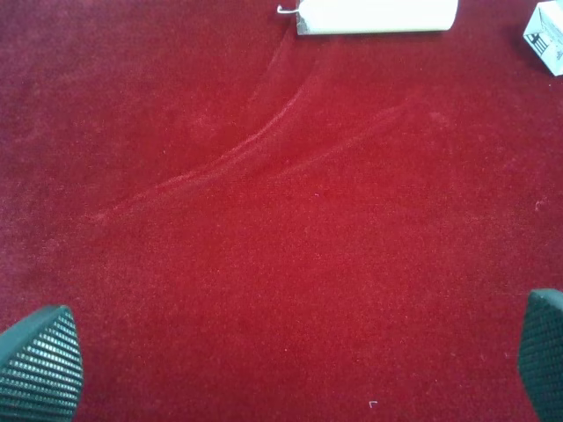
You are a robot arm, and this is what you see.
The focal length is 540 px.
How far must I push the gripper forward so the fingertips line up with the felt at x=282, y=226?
28.2 centimeters
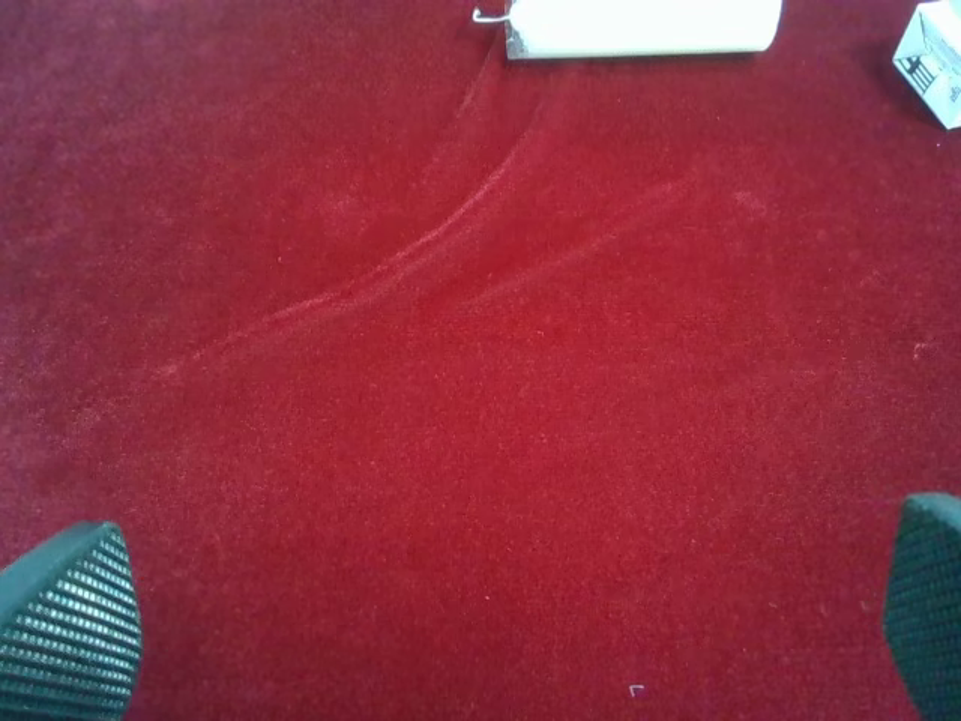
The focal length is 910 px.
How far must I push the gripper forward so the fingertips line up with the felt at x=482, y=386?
28.2 centimeters
